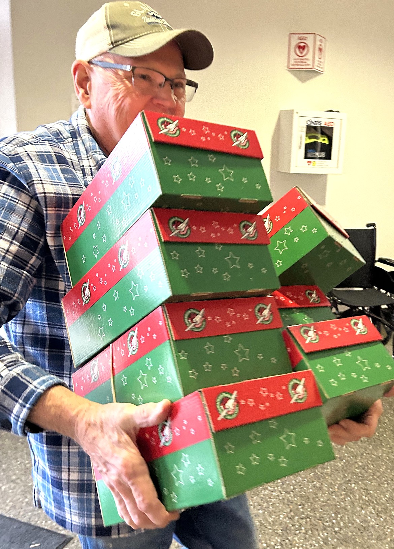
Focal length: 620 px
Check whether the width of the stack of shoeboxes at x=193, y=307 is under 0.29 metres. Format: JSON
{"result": false}
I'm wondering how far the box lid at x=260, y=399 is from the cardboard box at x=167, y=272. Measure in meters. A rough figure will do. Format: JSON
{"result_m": 0.20}
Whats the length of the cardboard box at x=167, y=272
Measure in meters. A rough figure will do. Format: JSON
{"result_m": 0.30}
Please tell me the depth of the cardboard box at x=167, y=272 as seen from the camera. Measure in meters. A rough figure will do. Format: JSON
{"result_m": 0.78}
